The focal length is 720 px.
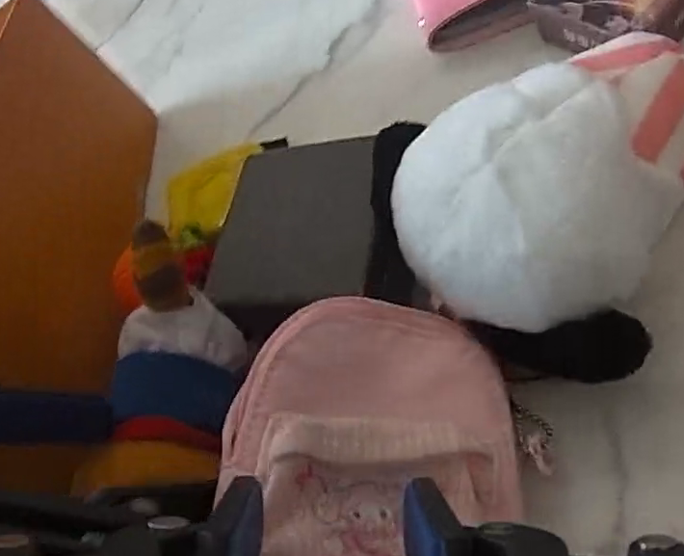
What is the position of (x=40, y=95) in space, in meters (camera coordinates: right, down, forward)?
(-0.144, -0.089, 0.319)

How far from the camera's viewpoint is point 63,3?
0.60 metres

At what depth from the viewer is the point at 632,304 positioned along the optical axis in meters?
0.23

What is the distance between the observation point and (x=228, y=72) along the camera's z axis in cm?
40.1

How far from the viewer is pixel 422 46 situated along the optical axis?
0.33 metres

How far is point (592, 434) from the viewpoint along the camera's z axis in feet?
0.69

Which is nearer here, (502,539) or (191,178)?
(502,539)

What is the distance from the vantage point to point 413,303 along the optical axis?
0.853 ft

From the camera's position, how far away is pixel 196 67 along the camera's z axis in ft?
1.38

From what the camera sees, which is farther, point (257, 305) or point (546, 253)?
point (257, 305)

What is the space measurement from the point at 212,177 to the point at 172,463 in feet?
0.50

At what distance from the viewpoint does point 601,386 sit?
0.713ft

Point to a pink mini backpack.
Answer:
[355, 434]

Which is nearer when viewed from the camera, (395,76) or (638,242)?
(638,242)

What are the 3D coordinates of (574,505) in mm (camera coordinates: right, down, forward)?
(71, 68, 203)

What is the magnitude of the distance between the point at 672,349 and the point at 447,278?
78 millimetres

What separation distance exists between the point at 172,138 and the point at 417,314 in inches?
9.25

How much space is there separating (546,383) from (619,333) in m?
0.04
